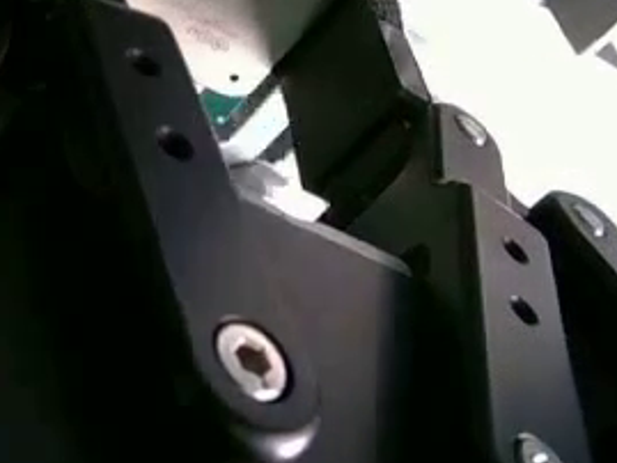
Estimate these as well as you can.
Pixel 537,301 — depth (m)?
0.102
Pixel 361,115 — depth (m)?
0.145
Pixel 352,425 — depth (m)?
0.083
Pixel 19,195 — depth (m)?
0.079
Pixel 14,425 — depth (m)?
0.064
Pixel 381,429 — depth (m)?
0.085
